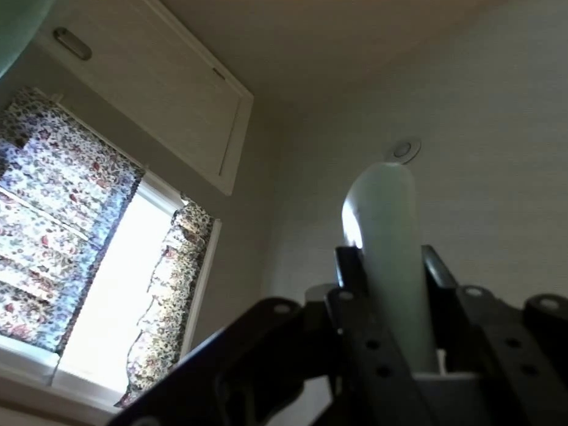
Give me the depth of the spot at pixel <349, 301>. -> It's 12.2 cm away.
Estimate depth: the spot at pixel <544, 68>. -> 225.0 cm.
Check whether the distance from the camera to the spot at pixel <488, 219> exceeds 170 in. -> no
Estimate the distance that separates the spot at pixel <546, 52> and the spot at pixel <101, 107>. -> It comes to 230.7 cm.
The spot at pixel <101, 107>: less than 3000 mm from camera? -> yes
